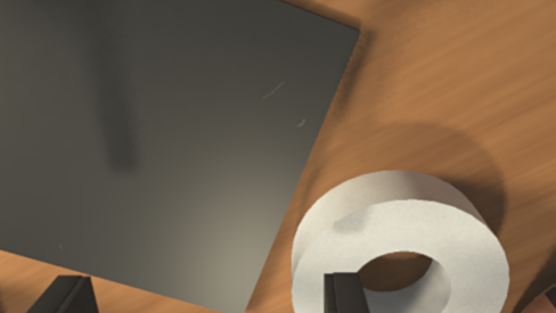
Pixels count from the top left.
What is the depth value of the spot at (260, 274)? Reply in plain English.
Relative to the camera, the spot at (260, 274) sits at a depth of 0.161 metres.
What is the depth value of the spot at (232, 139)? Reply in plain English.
Relative to the camera, the spot at (232, 139) sits at a depth of 0.137 metres.
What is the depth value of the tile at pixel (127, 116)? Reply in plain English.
Relative to the camera, the tile at pixel (127, 116) sits at a depth of 0.135 metres.
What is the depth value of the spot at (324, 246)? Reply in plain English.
Relative to the camera, the spot at (324, 246) sits at a depth of 0.132 metres.
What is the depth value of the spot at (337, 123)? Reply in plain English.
Relative to the camera, the spot at (337, 123) sits at a depth of 0.137 metres.
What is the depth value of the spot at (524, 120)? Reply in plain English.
Relative to the camera, the spot at (524, 120) sits at a depth of 0.134 metres.
